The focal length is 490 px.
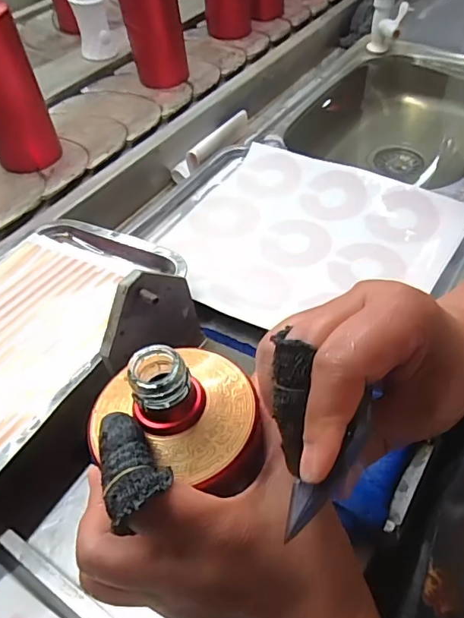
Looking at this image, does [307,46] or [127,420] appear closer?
[127,420]

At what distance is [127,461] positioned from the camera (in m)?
0.199

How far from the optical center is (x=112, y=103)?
0.812 meters

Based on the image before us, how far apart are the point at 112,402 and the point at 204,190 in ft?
1.503

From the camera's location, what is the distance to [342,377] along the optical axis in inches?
6.67

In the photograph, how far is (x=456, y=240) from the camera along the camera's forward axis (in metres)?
0.551

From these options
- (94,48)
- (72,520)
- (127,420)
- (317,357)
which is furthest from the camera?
(94,48)

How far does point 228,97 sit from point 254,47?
0.649 ft

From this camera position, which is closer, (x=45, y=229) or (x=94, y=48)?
(x=45, y=229)

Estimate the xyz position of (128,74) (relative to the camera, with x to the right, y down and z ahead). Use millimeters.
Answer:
(-163, -381, 872)

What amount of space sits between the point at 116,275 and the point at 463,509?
37.4 centimetres

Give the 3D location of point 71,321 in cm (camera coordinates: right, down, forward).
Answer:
(-14.5, 1.6, 47.3)

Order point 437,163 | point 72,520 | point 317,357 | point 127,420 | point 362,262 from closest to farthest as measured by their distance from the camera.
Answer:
point 317,357
point 127,420
point 72,520
point 362,262
point 437,163

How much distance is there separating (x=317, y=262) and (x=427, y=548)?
32.1cm

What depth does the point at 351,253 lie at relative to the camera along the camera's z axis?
0.563 meters

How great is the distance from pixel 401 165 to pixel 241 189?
0.289 meters

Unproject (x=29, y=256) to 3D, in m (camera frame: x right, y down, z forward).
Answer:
(-0.206, -0.050, 0.543)

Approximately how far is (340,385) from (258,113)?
0.759m

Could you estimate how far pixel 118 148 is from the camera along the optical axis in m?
0.716

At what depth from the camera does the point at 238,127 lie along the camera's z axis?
75.2 cm

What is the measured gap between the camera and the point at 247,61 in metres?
0.875

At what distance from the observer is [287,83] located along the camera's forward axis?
0.896 metres
